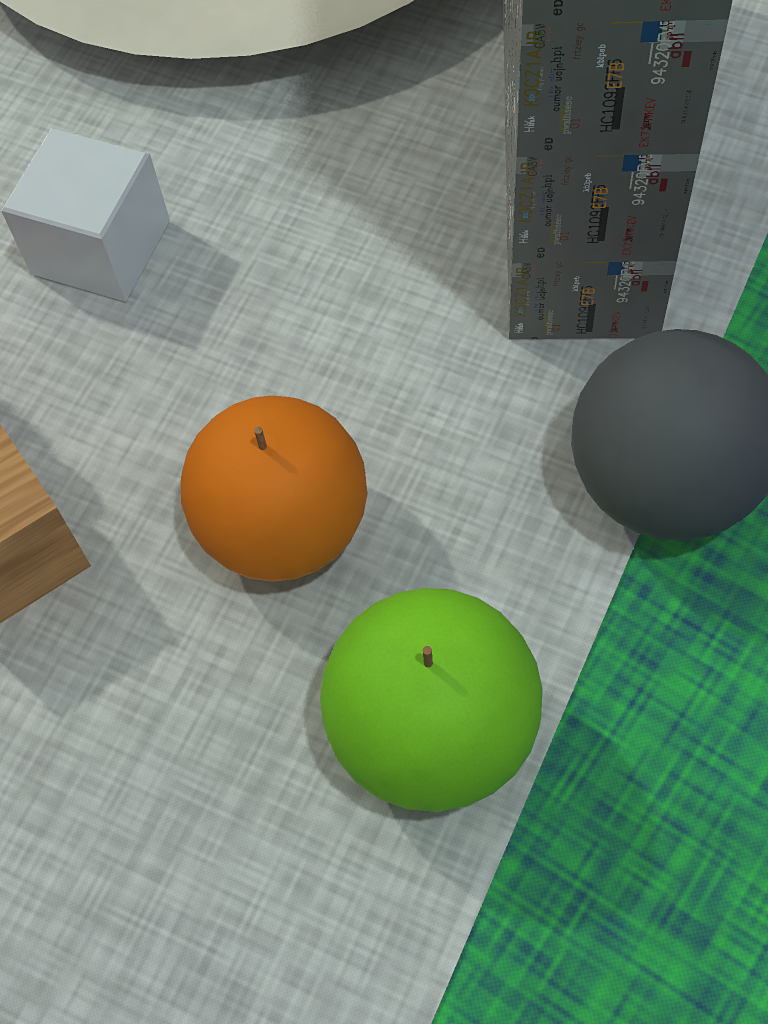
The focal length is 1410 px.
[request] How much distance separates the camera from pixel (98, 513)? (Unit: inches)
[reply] 19.1 in
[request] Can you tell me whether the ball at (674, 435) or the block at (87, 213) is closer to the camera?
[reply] the ball
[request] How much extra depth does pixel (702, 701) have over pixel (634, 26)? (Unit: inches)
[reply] 2.9 in
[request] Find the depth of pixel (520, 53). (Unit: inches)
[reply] 15.1 in
